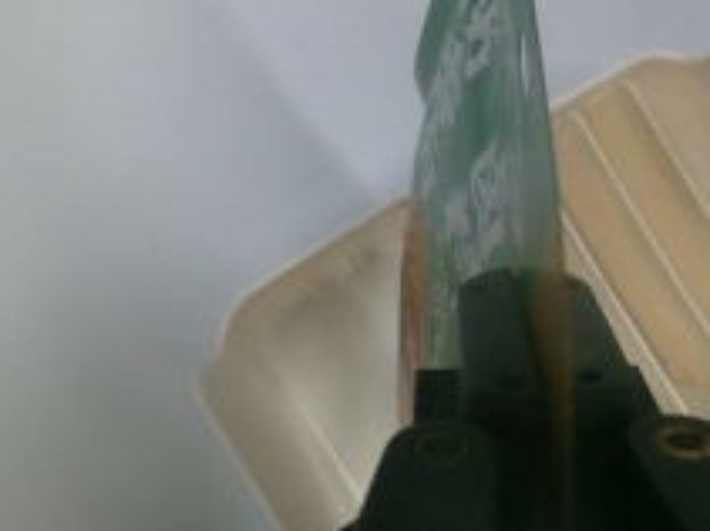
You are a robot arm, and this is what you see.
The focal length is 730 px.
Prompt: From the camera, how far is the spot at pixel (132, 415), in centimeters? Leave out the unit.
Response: 33.8

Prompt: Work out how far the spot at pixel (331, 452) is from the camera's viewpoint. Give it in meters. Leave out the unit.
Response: 0.330

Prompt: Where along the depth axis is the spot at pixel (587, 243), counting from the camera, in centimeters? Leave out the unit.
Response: 31.0

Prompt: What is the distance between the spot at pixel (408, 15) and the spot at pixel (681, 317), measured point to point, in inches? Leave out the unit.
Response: 7.2

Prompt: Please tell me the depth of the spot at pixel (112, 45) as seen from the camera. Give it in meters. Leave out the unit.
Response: 0.345

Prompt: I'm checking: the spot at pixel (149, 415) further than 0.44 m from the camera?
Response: Nope.

